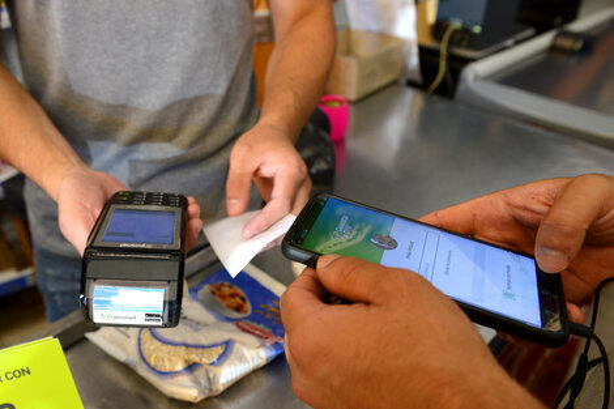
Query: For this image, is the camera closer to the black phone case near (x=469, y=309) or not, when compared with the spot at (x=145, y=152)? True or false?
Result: true
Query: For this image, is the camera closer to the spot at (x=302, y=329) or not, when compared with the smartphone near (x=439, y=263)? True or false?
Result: true
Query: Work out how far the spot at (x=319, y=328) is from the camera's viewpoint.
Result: approximately 30.5 cm
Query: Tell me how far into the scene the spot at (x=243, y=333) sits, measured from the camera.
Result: approximately 39.4 cm
